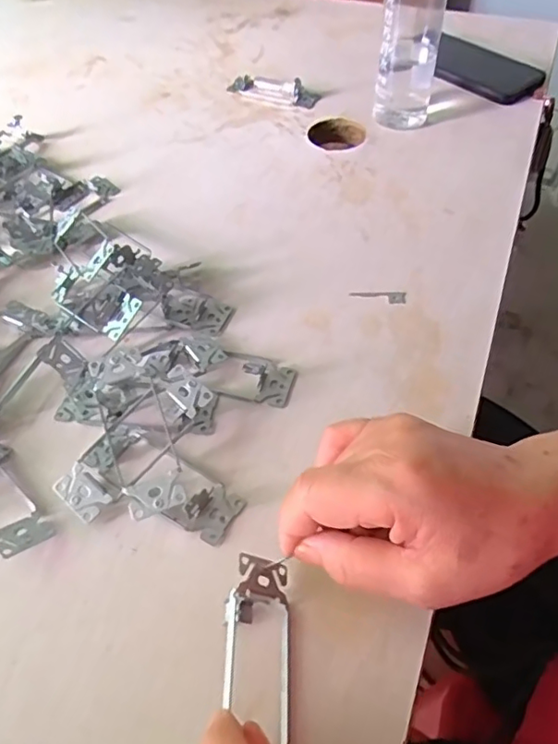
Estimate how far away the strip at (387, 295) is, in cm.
43.7
